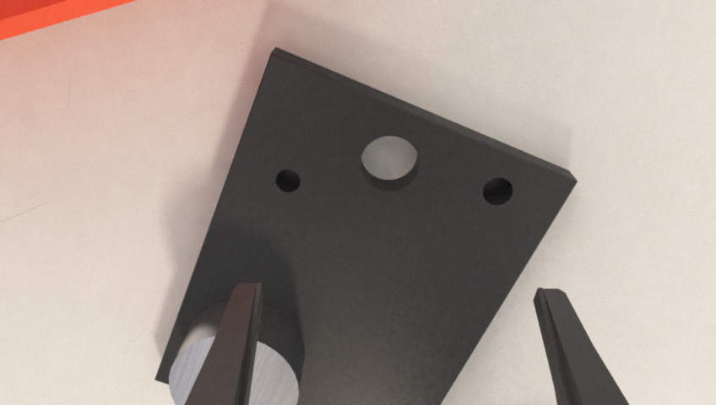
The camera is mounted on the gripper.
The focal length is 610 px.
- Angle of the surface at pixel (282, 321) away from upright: 0 degrees
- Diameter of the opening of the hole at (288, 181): 0.3 inches
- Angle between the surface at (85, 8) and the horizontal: 0 degrees
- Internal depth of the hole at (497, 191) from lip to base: 0.3 inches
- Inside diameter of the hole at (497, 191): 0.4 inches
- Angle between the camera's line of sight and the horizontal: 66 degrees
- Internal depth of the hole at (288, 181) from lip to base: 0.3 inches
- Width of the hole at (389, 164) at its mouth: 0.7 inches
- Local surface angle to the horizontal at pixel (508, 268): 0 degrees
